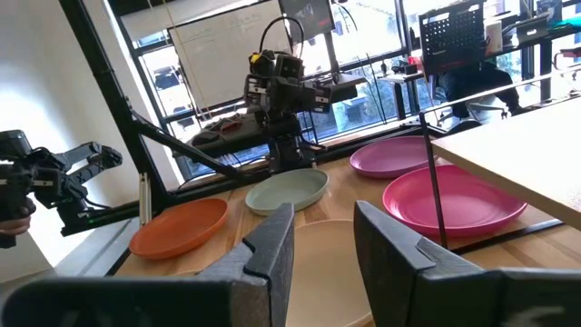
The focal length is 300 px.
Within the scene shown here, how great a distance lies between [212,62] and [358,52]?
1.634 meters

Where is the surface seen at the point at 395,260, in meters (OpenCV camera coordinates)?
(0.023, 0.023, 0.069)

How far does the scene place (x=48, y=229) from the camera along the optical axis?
221.9cm

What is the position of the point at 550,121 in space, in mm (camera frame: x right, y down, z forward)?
(253, -42, 290)

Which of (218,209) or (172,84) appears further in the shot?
(172,84)

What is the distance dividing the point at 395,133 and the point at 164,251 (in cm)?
62.1

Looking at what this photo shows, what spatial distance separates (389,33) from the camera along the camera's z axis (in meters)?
3.336

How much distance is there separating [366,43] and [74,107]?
3012 millimetres

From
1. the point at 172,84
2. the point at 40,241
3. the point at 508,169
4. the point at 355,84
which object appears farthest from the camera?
the point at 172,84

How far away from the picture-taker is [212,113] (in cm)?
325.5

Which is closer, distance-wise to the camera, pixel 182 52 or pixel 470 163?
pixel 470 163

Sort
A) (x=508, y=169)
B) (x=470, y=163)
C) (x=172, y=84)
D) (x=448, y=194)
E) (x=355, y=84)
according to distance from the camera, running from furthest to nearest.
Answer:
1. (x=172, y=84)
2. (x=355, y=84)
3. (x=448, y=194)
4. (x=470, y=163)
5. (x=508, y=169)

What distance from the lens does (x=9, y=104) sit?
2.103 meters

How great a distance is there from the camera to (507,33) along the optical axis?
232.7cm

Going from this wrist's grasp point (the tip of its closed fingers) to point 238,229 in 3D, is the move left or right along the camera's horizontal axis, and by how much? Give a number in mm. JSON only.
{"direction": "left", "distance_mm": 120}

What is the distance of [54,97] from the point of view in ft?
8.263

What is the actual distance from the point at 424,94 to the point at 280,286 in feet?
10.167

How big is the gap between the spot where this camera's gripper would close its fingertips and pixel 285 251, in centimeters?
3.5

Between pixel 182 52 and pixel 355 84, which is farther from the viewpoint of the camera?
pixel 182 52

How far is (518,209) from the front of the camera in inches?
14.55

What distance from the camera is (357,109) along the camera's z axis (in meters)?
3.201

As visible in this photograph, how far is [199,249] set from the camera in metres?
0.532

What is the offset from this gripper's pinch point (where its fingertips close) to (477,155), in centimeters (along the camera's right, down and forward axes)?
(15.2, -2.6, 15.3)

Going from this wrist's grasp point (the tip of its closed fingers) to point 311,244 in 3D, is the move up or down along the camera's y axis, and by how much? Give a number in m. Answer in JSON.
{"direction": "down", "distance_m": 0.102}

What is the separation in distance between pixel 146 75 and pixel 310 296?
357.2 centimetres

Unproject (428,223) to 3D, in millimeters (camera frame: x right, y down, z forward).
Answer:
(190, 86, 422)

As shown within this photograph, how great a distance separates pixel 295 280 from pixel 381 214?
0.332 m
